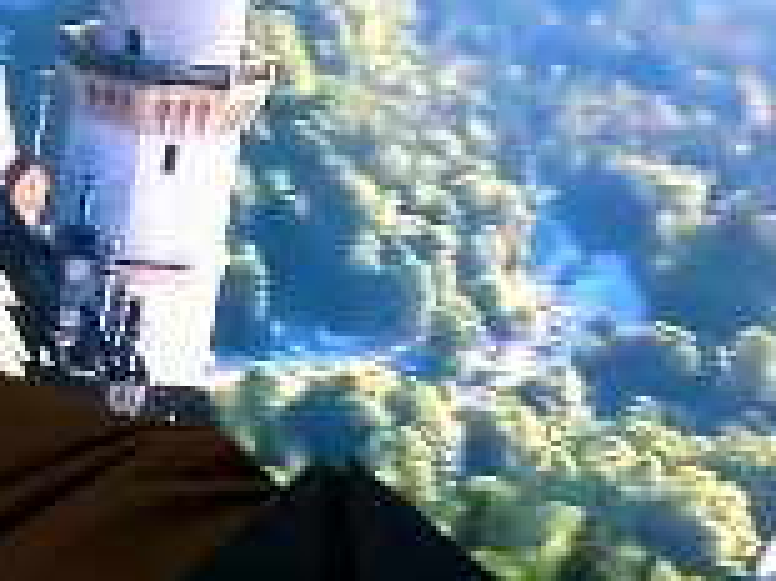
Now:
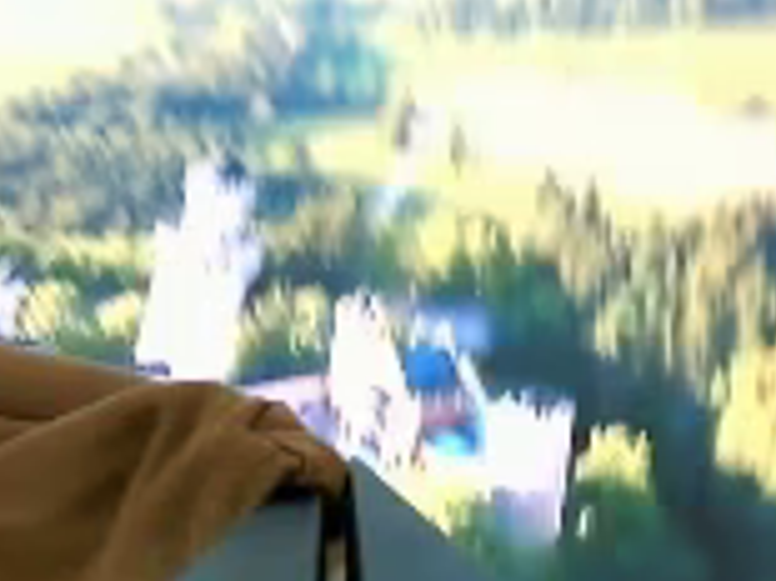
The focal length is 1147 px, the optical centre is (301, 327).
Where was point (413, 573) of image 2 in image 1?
on the gripper
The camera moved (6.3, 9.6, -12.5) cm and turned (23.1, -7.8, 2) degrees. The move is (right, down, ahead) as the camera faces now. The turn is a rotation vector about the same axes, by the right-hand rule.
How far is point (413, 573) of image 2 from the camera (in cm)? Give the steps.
Match in image 1: it moves with the camera, so can't triangulate
Depth ≈ 15.4 cm
